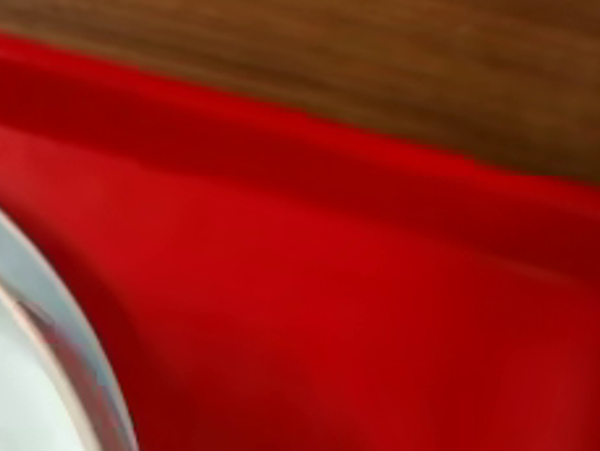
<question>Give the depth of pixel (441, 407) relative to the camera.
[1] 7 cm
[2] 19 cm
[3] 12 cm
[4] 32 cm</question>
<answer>2</answer>
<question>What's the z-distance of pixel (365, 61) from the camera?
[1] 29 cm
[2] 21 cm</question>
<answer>2</answer>
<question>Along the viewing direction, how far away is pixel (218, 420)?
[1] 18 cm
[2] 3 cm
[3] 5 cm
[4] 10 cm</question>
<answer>1</answer>
